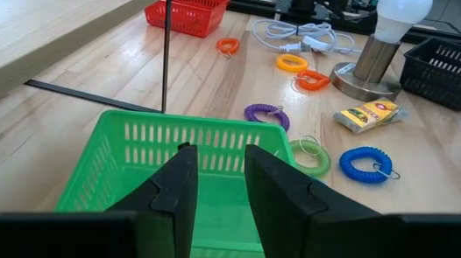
Quick check: is the blue coil more than 9 cm wide?
Options: No | Yes
No

To move the yellow printed packet at pixel (379, 112) onto the spot where the green basket at pixel (135, 139) is, which way and how far in camera left/right, up/down and forward/back?
Options: left 28 cm / down 2 cm / back 10 cm | left 28 cm / up 2 cm / back 10 cm | right 28 cm / up 2 cm / back 10 cm | right 28 cm / down 2 cm / back 10 cm
left 28 cm / down 2 cm / back 10 cm

The green basket at pixel (135, 139) is the target. Which way does the blue coil have to move in the image to reach it, right or left?
Options: left | right
left

